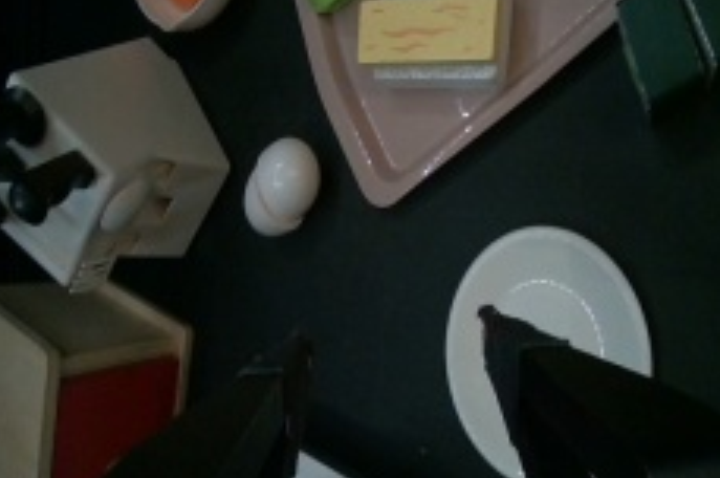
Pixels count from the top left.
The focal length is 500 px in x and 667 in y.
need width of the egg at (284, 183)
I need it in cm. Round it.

4

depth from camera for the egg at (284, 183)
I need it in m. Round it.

0.30

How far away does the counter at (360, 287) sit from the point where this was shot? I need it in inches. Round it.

13

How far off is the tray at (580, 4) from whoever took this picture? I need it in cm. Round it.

27

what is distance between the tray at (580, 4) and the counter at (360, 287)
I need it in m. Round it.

0.18

